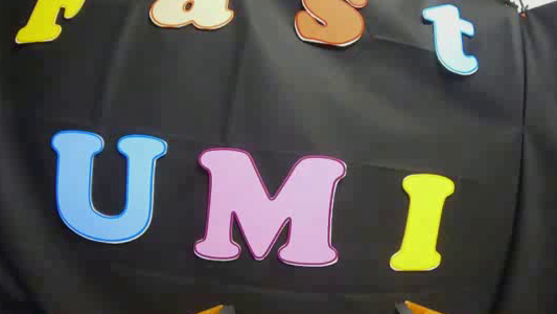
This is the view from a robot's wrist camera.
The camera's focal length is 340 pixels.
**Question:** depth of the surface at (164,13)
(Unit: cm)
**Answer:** about 84.5 centimetres

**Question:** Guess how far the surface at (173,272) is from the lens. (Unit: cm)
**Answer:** about 79.2 centimetres

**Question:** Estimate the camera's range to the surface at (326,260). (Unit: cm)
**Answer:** about 81.2 centimetres

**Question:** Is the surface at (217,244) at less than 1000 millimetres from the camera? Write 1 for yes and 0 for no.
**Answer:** 1

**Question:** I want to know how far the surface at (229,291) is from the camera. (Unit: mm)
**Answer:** about 795 millimetres

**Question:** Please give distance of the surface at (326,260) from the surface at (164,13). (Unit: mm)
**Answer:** about 873 millimetres

